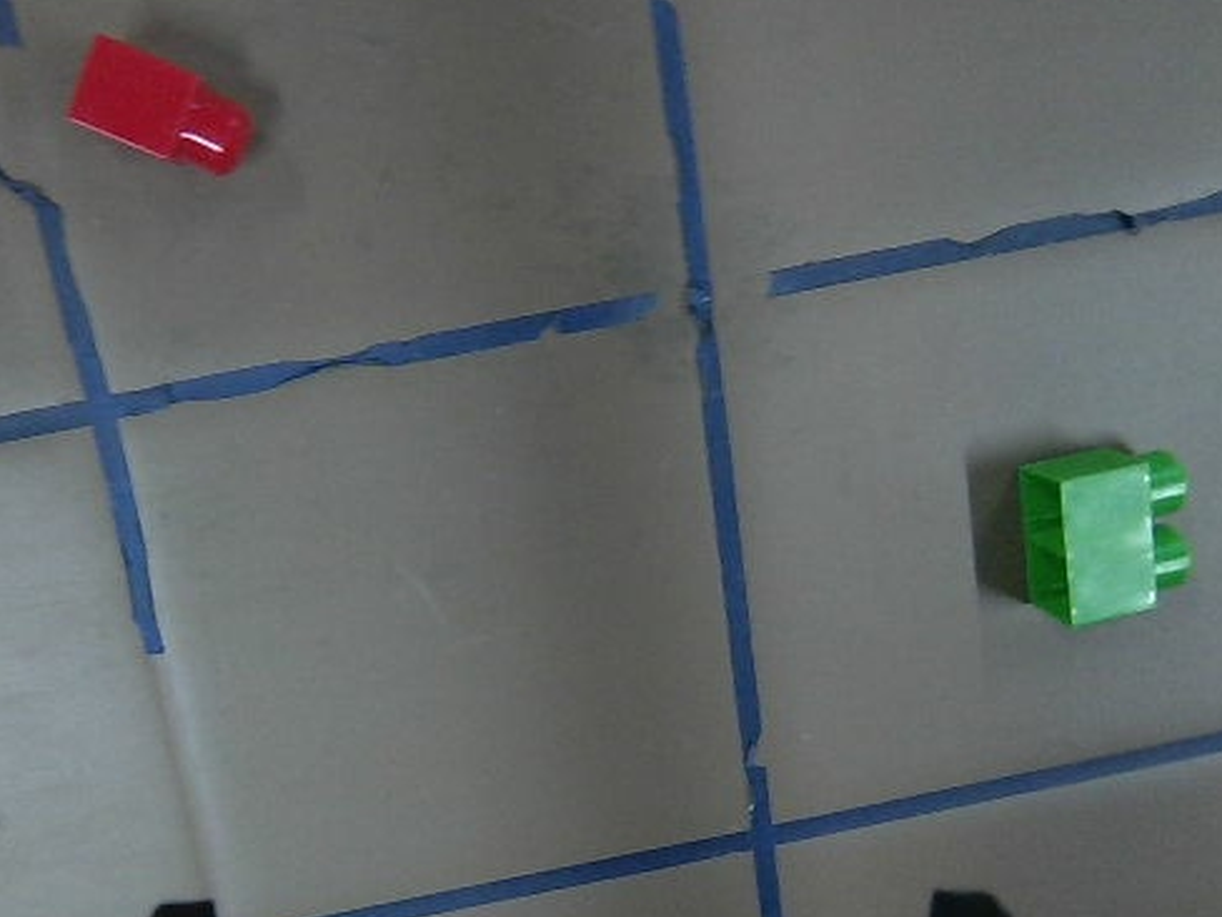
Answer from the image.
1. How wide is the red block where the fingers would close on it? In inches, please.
1.2
